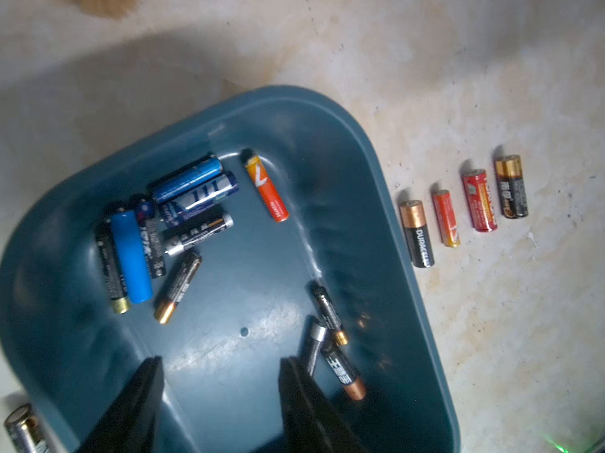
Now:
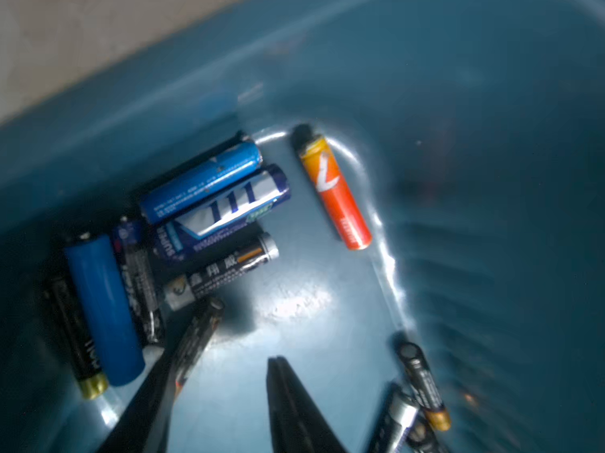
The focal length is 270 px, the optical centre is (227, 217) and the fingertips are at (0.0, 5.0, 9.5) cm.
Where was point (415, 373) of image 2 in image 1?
[323, 303]
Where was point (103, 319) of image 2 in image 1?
[129, 260]
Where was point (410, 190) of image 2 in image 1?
[307, 187]
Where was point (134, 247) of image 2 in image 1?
[149, 216]
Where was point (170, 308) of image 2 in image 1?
[169, 255]
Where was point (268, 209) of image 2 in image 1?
[225, 195]
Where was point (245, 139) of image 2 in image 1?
[212, 156]
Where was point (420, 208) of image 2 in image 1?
[314, 198]
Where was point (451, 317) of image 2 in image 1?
[338, 265]
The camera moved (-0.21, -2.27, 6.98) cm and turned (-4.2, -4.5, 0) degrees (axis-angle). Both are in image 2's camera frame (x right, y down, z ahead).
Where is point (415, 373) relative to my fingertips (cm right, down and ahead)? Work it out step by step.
Same point in image 1: (323, 303)
Lens distortion: small
Corrected for the turn = (323, 303) rotated by (4.2, 4.5, 0) degrees = (345, 284)
Parallax in y = 284 - 373 = -89 px
Pixels from centre = 284 - 217 = 67 px
Depth = (focal length * move down - pixels from centre * move ahead) / parallax = (270 * (-2.27) - 67 * 6.98) / (-89) = (-612.9 - 467.66) / (-89) = -1080.56 / (-89) = 12.1 cm
Right of the camera ~ 8.5 cm
Down from the camera ~ 6.5 cm
From the fingertips = (right, down, depth) - fingertips = (8.5, 6.5, 12.1) - (0.0, 5.0, 9.5) = (8.5, 1.5, 2.6) cm
Between the fingers? no
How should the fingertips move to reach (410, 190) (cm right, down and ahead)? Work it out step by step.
Same point in image 1: (307, 187)
Lens distortion: small
Corrected for the turn = (307, 187) rotated by (4.2, 4.5, 0) degrees = (332, 166)
Parallax in x = 332 - 410 = -78 px
Pixels from centre = 332 - 227 = 105 px
Depth = (focal length * move right - pixels from centre * move ahead) / parallax = (270 * (-0.21) - 105 * 6.98) / (-78) = (-56.7 - 732.9) / (-78) = -789.6 / (-78) = 10.1 cm
Right of the camera = (x - centre x) * depth / focal length = (410 - 227) * 10.1 / 270 = 6.8 cm
Down from the camera = (y - centre y) * depth / focal length = (190 - 217) * 10.1 / 270 = -1.0 cm
From the fingertips = (right, down, depth) - fingertips = (6.8, -1.0, 10.1) - (0.0, 5.0, 9.5) = (6.8, -6.0, 0.6) cm
Between the fingers? no
